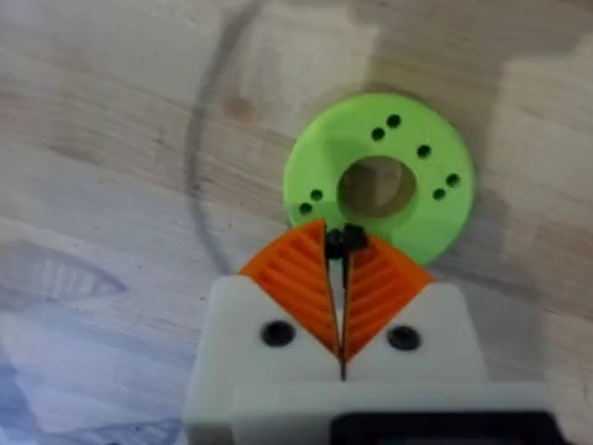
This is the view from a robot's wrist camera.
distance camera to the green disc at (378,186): 0.218 m
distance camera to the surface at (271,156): 0.227 m
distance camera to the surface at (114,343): 0.288 m
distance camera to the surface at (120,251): 0.261 m
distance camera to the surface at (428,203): 0.201 m
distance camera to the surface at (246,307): 0.157 m
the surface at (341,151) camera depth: 0.206 m
